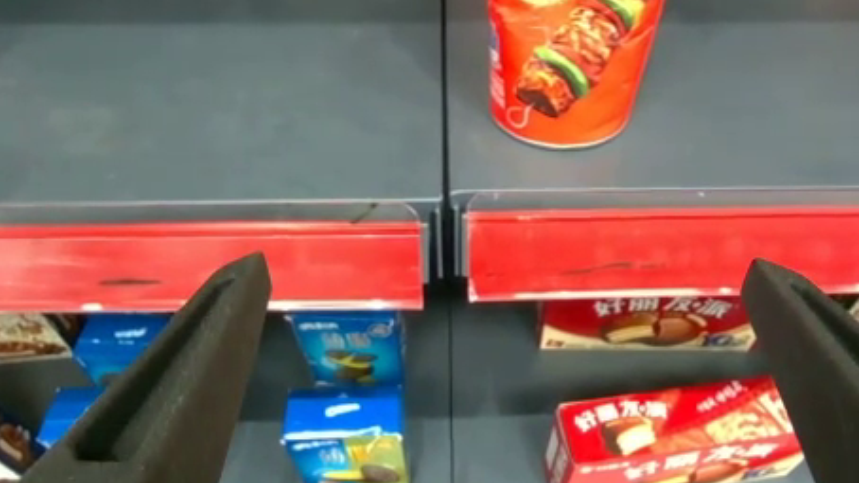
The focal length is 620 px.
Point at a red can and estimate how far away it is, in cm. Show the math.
Pixel: (579, 40)
Edges: (494, 51), (649, 51)
Span in the image = 649 − 494 = 155 px
Actual span ≈ 7.2 cm
Depth = focal length × actual span ÷ span in the image = 620 × 7.2 ÷ 155 = 28.8 cm
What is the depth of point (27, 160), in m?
0.29
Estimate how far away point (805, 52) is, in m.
0.34
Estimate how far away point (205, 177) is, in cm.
28.3
